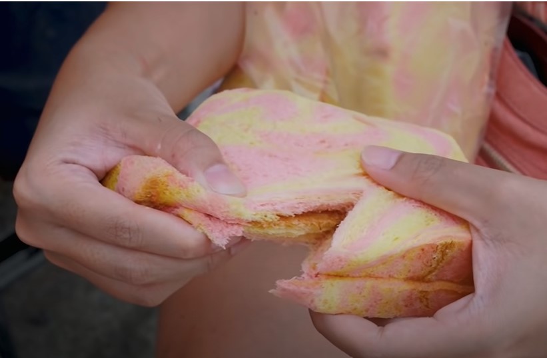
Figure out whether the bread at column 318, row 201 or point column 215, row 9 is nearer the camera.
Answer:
the bread at column 318, row 201
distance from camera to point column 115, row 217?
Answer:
0.331 metres
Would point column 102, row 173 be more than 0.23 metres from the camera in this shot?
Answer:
yes
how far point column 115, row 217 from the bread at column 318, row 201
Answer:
0.076 metres
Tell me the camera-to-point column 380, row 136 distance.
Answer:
0.359 metres
